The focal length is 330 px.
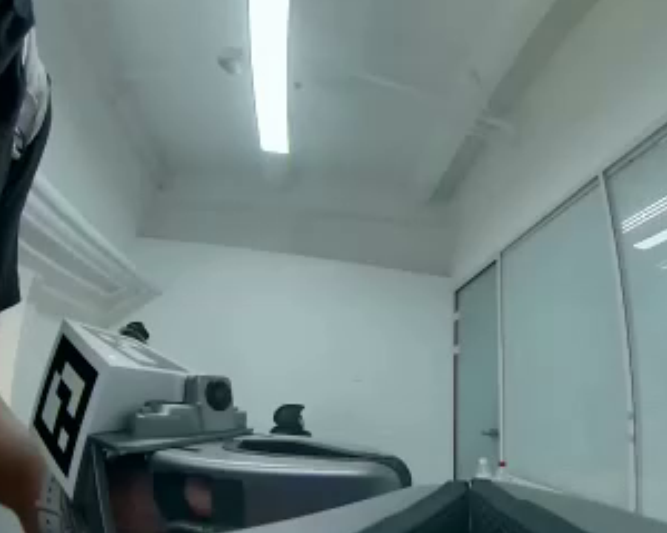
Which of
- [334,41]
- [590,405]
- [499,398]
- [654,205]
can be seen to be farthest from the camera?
[334,41]

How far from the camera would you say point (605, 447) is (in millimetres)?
986

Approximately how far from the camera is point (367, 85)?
261.2 cm

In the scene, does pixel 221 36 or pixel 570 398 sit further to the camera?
pixel 221 36

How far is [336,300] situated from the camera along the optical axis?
3.19m

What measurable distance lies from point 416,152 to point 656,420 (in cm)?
298.5

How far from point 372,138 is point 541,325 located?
226.9 centimetres

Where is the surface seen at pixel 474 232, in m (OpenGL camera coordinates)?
(1.259, 0.345, -2.906)

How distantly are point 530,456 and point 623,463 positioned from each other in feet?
2.36

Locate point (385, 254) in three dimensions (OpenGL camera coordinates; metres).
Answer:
(0.507, 0.127, -3.383)

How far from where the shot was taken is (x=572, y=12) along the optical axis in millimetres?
1628

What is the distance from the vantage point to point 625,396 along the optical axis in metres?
0.94

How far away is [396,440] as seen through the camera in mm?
2724

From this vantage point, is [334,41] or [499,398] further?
[334,41]

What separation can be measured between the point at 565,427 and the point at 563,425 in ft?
0.07

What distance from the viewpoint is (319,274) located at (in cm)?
328.4

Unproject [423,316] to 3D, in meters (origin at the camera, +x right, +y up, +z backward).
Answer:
(0.844, -0.478, -3.147)

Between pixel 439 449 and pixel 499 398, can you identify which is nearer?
pixel 499 398

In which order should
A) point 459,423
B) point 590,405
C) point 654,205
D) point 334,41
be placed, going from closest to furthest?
point 654,205 < point 590,405 < point 334,41 < point 459,423

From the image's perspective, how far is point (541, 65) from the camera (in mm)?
2054

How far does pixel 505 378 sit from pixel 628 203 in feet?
4.55

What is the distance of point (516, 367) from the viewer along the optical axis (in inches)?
73.05

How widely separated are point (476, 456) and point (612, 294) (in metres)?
1.78
